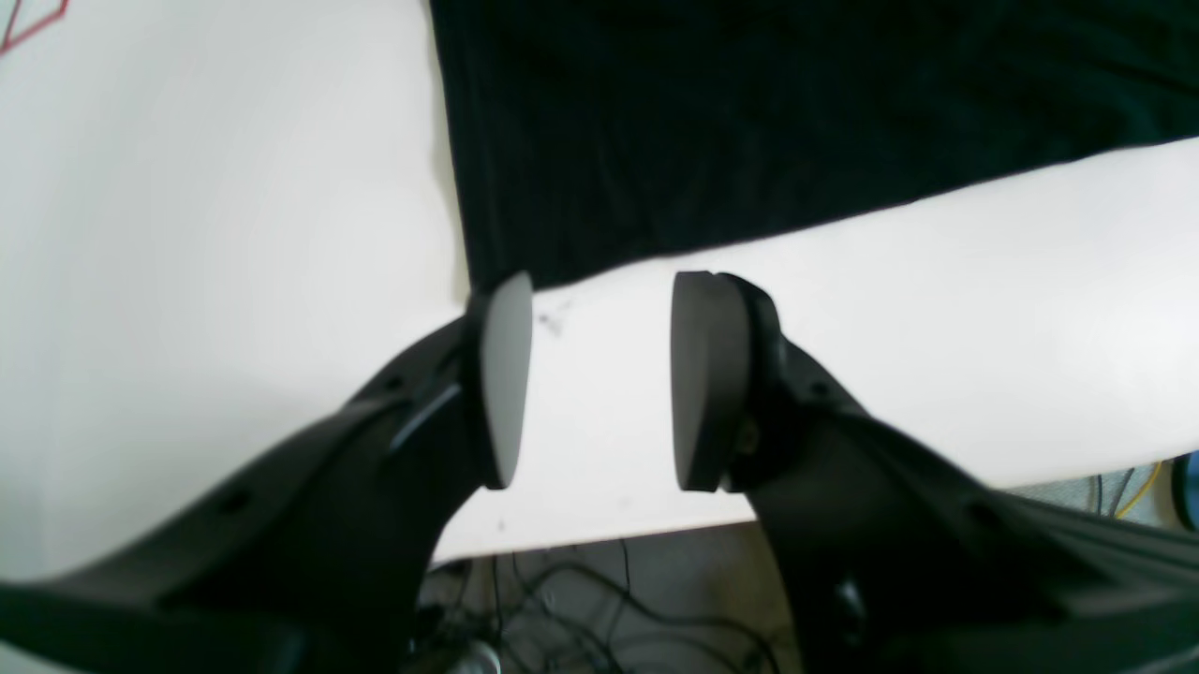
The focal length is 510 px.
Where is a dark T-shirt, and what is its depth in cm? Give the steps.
Pixel: (676, 124)
Opposite edges: (451, 143), (1157, 143)
Size in pixels = 1157 - 451 = 706 px
True size ~ 30.1 cm
Distance from the camera = focal length * true size / size in pixels = 510 * 30.1 / 706 = 21.7 cm
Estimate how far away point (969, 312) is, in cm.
20.1
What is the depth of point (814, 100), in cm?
21.8
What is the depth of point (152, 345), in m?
0.26
